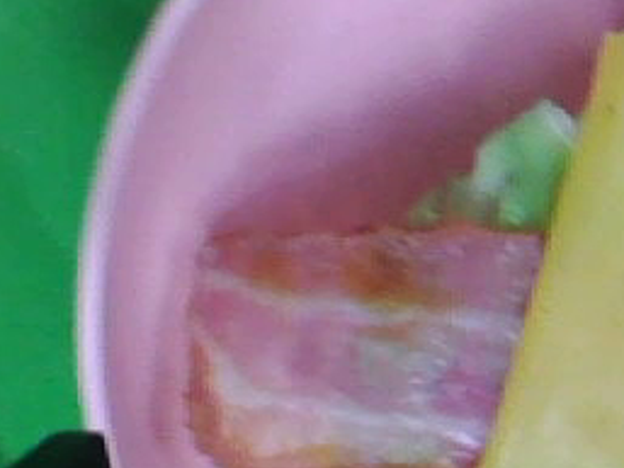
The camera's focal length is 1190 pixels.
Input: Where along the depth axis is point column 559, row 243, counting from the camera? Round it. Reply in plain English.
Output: That's 7 in.
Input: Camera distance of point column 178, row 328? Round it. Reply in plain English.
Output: Point column 178, row 328 sits about 8 in away.
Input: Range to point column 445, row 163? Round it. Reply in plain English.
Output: 8 in from the camera.
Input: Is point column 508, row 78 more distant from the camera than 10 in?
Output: no
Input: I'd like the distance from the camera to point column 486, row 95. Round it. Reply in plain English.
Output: Maybe 8 in.
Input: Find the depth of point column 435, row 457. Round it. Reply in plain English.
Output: It's 8 in away.
